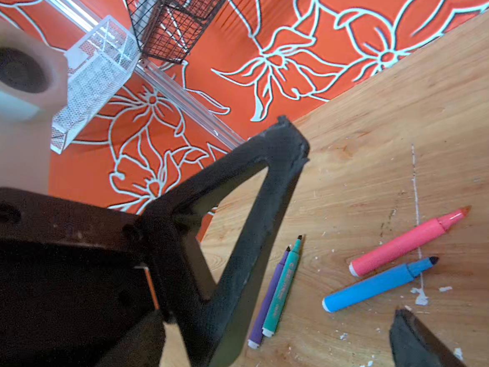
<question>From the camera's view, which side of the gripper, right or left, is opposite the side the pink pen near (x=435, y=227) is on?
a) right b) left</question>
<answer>b</answer>
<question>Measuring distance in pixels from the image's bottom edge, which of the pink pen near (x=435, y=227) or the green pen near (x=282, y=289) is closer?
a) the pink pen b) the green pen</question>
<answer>b</answer>
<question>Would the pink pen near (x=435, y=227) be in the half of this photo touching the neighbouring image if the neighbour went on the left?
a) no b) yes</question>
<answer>a</answer>
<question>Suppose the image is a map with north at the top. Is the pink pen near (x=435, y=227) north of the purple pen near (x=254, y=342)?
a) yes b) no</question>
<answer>a</answer>
